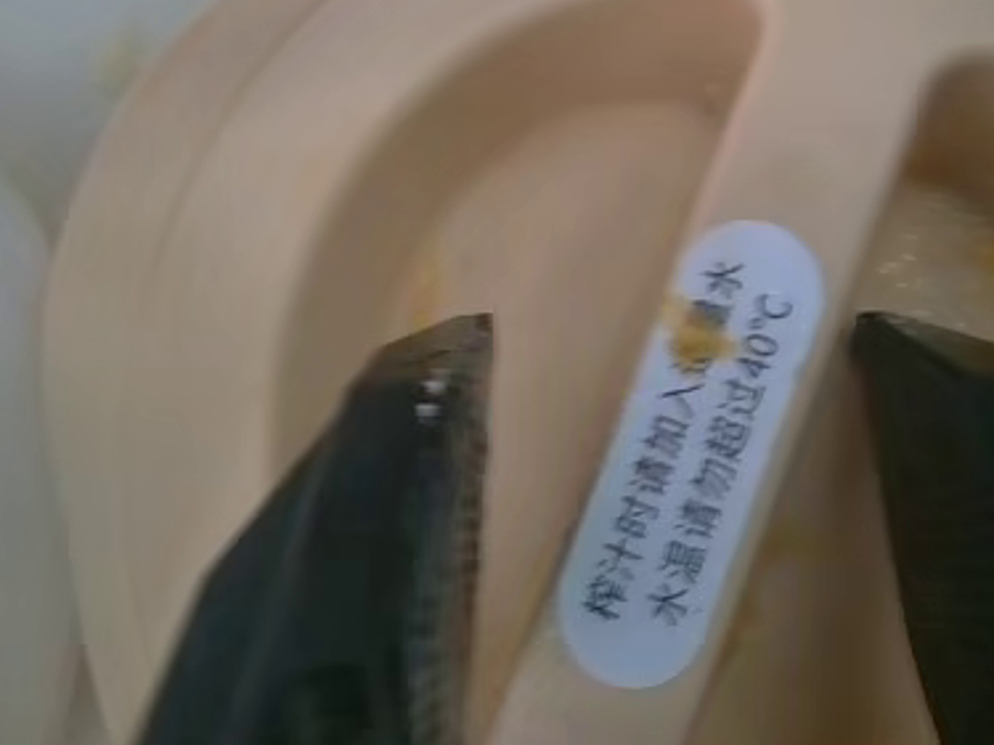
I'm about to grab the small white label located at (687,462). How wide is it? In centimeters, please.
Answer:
Approx. 1.2 centimeters.
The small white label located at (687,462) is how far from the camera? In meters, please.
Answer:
Approx. 0.084 meters.
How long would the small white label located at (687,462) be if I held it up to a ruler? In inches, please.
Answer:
Approx. 1.5 inches.
